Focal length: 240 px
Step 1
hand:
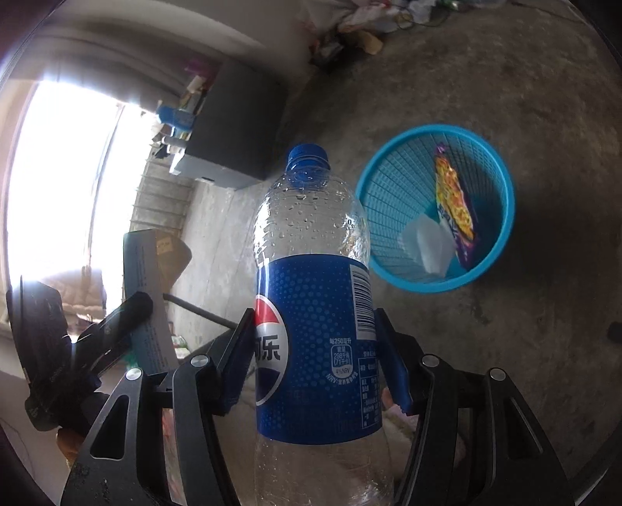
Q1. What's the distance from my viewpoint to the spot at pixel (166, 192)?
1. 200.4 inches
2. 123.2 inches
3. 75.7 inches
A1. 3. 75.7 inches

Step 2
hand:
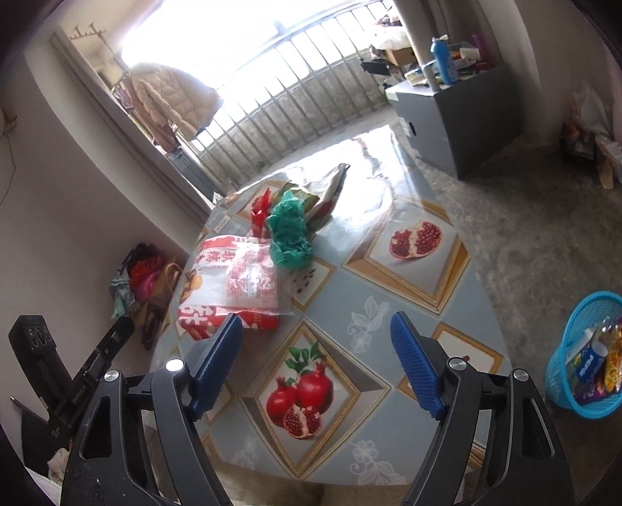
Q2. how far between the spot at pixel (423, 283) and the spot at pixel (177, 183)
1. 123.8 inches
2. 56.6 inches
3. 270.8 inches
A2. 2. 56.6 inches

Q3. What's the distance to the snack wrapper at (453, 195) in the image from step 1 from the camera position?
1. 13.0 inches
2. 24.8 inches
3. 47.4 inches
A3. 1. 13.0 inches

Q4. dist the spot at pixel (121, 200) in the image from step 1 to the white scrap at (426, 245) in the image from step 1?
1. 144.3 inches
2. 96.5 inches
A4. 2. 96.5 inches

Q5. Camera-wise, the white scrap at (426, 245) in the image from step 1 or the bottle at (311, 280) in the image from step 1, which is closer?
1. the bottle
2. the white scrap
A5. 1. the bottle

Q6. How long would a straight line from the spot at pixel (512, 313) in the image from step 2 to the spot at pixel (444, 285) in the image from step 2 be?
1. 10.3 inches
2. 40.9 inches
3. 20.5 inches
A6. 3. 20.5 inches

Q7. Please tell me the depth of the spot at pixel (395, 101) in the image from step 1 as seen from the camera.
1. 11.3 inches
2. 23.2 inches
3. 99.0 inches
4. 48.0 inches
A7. 2. 23.2 inches

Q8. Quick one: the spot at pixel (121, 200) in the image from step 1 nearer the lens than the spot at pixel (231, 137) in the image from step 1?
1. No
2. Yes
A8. 1. No

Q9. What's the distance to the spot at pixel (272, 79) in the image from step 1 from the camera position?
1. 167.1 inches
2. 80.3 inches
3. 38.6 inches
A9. 3. 38.6 inches

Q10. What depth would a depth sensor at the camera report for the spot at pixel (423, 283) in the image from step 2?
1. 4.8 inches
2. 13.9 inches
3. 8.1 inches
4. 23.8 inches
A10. 3. 8.1 inches

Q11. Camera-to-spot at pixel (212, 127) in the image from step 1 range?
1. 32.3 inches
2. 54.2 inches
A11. 1. 32.3 inches

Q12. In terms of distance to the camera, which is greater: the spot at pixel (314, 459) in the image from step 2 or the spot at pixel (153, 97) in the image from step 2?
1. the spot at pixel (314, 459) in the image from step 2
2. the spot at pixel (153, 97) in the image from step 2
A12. 2. the spot at pixel (153, 97) in the image from step 2

